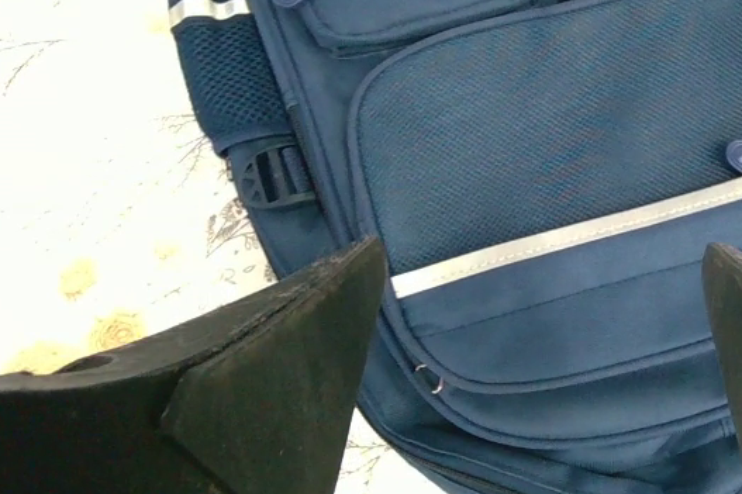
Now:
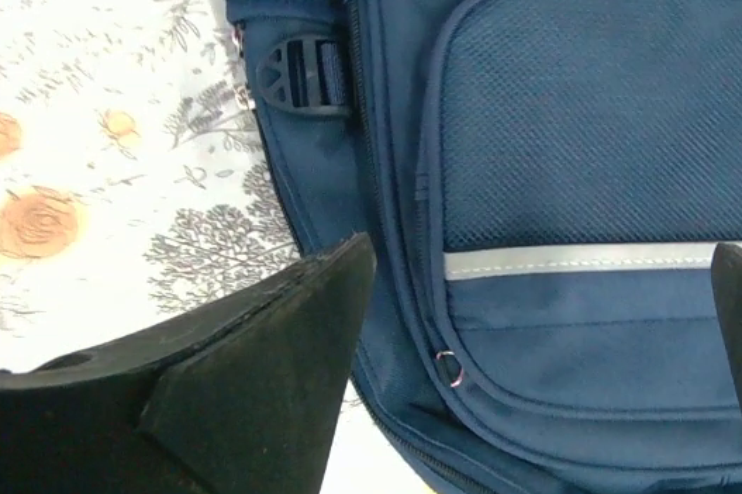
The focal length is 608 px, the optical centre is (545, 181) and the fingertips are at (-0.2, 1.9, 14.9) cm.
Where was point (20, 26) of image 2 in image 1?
[88, 190]
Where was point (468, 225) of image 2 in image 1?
[407, 251]
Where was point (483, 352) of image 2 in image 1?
[445, 352]
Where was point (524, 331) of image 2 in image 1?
[475, 326]
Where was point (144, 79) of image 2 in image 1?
[179, 206]
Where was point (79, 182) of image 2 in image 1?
[142, 298]
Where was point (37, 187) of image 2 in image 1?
[114, 310]
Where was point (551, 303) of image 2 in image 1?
[491, 297]
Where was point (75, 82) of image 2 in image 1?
[130, 221]
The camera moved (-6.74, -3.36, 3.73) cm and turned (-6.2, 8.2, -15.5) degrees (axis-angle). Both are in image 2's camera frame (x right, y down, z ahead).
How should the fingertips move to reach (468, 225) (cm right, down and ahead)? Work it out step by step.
In image 1: (407, 251)
Lens distortion: small
With the camera's turn undone = (407, 251) rotated by (6.2, -8.2, 15.5) degrees = (308, 134)
Parallax in x = 308 - 468 = -160 px
Pixels from centre = 308 - 545 = -237 px
Depth = (focal length × move right - pixels from centre × move ahead) / parallax = (608 × (-6.74) - (-237) × 3.73) / (-160) = (-4097.92 - (-884.01)) / (-160) = -3213.91 / (-160) = 20.1 cm
Right of the camera = (x - centre x) × depth / focal length = (468 - 545) × 20.1 / 608 = -2.5 cm
Down from the camera = (y - centre y) × depth / focal length = (225 - 181) × 20.1 / 608 = 1.5 cm
From the fingertips = (right, down, depth) - fingertips = (-2.5, 1.5, 20.1) - (-0.2, 1.9, 14.9) = (-2.3, -0.4, 5.2) cm
Between the fingers? no
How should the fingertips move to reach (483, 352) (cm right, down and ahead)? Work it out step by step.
In image 1: (445, 352)
Lens distortion: small
With the camera's turn undone = (445, 352) rotated by (6.2, -8.2, 15.5) degrees = (322, 244)
Parallax in x = 322 - 483 = -161 px
Pixels from centre = 322 - 545 = -223 px
Depth = (focal length × move right - pixels from centre × move ahead) / parallax = (608 × (-6.74) - (-223) × 3.73) / (-161) = (-4097.92 - (-831.79)) / (-161) = -3266.13 / (-161) = 20.3 cm
Right of the camera = (x - centre x) × depth / focal length = (483 - 545) × 20.3 / 608 = -2.1 cm
Down from the camera = (y - centre y) × depth / focal length = (352 - 181) × 20.3 / 608 = 5.7 cm
From the fingertips = (right, down, depth) - fingertips = (-2.1, 5.7, 20.3) - (-0.2, 1.9, 14.9) = (-1.9, 3.8, 5.4) cm
Between the fingers? no
